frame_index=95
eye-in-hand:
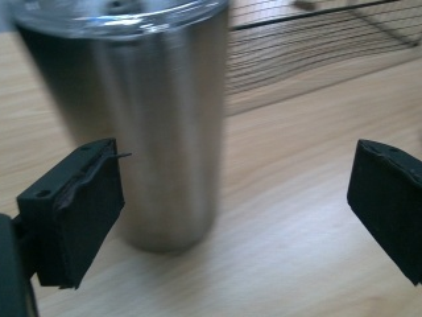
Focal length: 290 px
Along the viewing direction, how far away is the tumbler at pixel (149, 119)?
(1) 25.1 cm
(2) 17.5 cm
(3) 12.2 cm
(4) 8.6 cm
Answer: (3) 12.2 cm
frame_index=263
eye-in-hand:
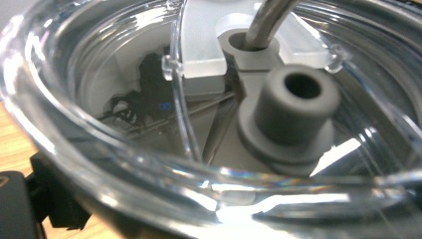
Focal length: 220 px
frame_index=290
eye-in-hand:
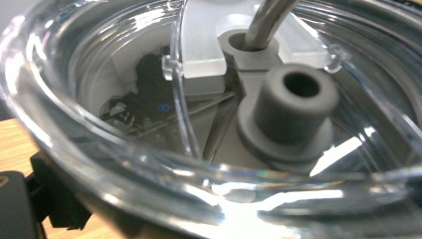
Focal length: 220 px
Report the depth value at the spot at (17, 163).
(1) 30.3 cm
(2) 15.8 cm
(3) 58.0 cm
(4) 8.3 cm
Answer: (1) 30.3 cm
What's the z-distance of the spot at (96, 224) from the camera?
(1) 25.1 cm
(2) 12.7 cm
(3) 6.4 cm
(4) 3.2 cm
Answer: (1) 25.1 cm
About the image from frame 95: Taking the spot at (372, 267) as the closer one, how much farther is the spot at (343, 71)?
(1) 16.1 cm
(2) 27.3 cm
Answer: (1) 16.1 cm
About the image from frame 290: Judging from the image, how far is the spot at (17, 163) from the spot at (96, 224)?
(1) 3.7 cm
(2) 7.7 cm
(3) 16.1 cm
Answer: (3) 16.1 cm
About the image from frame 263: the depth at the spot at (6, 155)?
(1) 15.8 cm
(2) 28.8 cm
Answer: (2) 28.8 cm
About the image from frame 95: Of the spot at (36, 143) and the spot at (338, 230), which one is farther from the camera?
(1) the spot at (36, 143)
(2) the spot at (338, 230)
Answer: (1) the spot at (36, 143)
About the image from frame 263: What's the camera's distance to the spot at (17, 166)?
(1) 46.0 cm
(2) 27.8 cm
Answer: (2) 27.8 cm
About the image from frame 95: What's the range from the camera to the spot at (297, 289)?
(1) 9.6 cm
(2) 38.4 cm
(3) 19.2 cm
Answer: (3) 19.2 cm
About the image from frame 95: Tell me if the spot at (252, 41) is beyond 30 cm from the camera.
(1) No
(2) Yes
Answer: (2) Yes
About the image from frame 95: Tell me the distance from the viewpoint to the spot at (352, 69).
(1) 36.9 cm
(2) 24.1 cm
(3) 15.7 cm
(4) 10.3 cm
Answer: (1) 36.9 cm
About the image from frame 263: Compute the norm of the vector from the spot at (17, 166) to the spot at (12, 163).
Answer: 1.0 cm
